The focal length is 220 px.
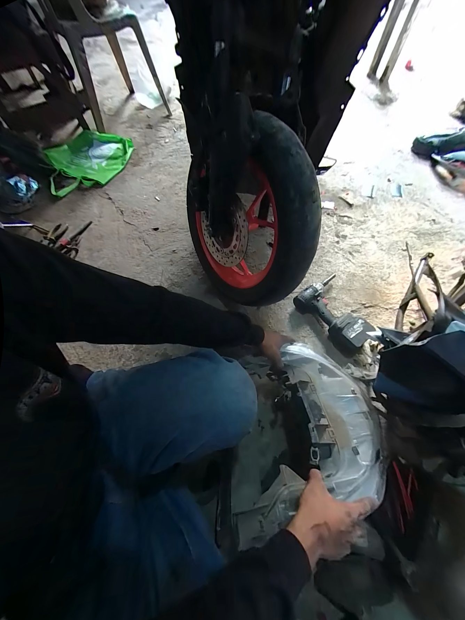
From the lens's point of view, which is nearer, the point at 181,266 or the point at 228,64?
the point at 228,64

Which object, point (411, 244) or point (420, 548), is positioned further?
point (411, 244)

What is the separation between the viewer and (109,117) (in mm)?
1234

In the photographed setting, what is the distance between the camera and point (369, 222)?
1.031 metres

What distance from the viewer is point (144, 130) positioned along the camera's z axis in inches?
50.20

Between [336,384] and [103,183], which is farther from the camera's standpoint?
[103,183]

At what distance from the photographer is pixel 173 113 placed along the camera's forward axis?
131.6cm

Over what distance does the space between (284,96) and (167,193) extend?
0.740 m

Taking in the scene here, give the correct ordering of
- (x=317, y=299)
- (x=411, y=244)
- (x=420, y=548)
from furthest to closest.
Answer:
(x=411, y=244) → (x=317, y=299) → (x=420, y=548)

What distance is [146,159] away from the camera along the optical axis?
3.817 ft

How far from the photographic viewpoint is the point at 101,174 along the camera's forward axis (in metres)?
1.103

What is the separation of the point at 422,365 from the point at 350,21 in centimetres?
71.3

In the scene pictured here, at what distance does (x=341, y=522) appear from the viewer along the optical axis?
32.8 cm

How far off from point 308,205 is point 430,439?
0.550m

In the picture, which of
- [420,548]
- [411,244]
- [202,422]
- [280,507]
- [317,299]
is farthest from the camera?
[411,244]

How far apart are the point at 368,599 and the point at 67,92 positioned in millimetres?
2116

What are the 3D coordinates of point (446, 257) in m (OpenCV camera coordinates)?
(0.914, -0.222, 0.937)

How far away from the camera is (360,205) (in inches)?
42.96

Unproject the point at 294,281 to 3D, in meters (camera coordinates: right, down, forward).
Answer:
(0.158, -0.071, 0.555)

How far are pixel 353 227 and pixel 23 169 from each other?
5.072 ft

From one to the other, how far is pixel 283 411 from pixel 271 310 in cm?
34.4

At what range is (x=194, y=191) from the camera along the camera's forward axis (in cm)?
61.1

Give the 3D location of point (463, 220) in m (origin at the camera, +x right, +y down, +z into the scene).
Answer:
(1.092, -0.424, 1.038)
